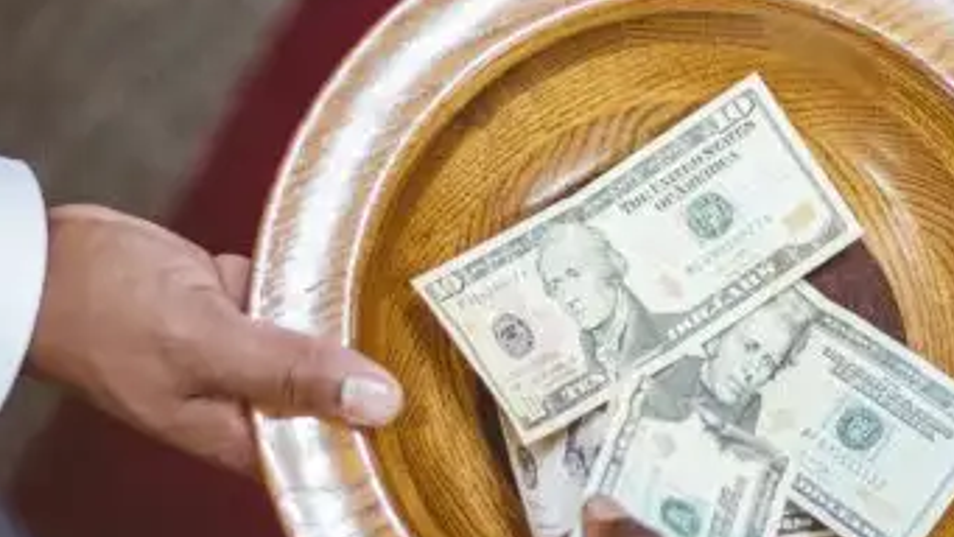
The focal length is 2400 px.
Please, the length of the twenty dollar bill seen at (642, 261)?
160 mm
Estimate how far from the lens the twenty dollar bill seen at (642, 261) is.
976 mm
